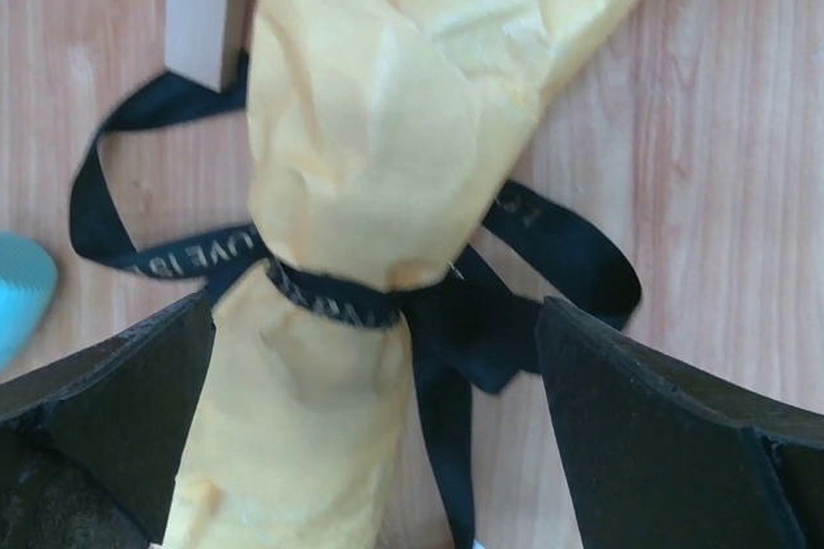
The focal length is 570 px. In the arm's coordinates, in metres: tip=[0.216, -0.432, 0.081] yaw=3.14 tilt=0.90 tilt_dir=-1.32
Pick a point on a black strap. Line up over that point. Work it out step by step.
Black strap: at (472, 320)
Where the gripper would land: (379, 304)
Offset right in the picture ~ 0.021 m
Offset up in the picture ~ -0.009 m
Picture right, in the arm's axes = (cos(yaw), sin(yaw)) = (cos(3.14), sin(3.14)) = (-1.000, 0.002)
Picture up, in the arm's axes = (-sin(yaw), cos(yaw)) = (-0.002, -1.000)
Move = offset right * picture right + offset up * picture up = 0.021 * (-1.000, 0.002) + (-0.009) * (-0.002, -1.000) = (-0.021, 0.009) m
Goal = tip + move = (0.216, -0.432) + (-0.021, 0.009) = (0.195, -0.423) m
Distance to move = sqrt((-0.021)**2 + 0.009**2) = 0.023 m
Lined up already (within 0.02 m)? 0.023 >= 0.02, so no
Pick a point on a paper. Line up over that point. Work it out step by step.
Paper: at (425, 39)
Where the gripper would land: (379, 304)
Offset right in the picture ~ 0.015 m
Offset up in the picture ~ 0.066 m
Picture right, in the arm's axes = (cos(yaw), sin(yaw)) = (cos(3.14), sin(3.14)) = (-1.000, 0.002)
Picture up, in the arm's axes = (-sin(yaw), cos(yaw)) = (-0.002, -1.000)
Move = offset right * picture right + offset up * picture up = 0.015 * (-1.000, 0.002) + 0.066 * (-0.002, -1.000) = (-0.015, -0.066) m
Goal = tip + move = (0.216, -0.432) + (-0.015, -0.066) = (0.201, -0.498) m
Distance to move = sqrt((-0.015)**2 + (-0.066)**2) = 0.068 m
Lined up already (within 0.02 m)? 0.068 >= 0.02, so no
